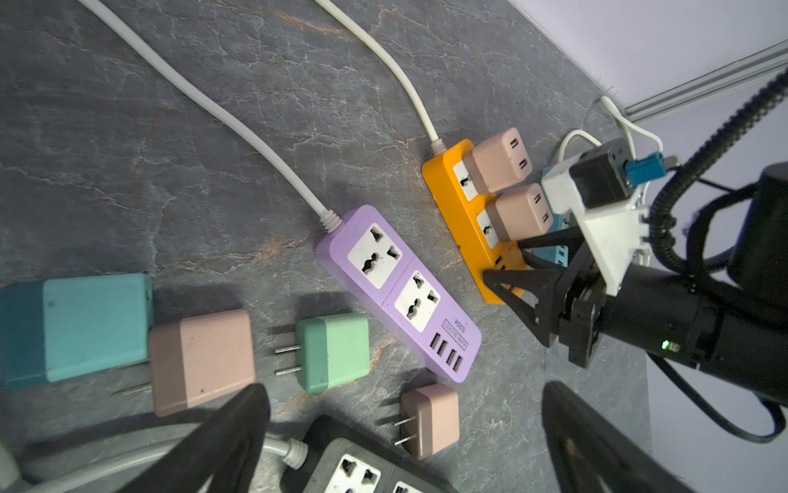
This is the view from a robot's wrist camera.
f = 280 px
To keep a tool well away from the teal plug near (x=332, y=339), on which side of the orange power strip should it wait, left or right in the image?
(A) right (B) left
Answer: (A)
Which way could the teal plug slide in the image and risk hitting the orange power strip, left or right?
(A) left (B) right
Answer: (B)
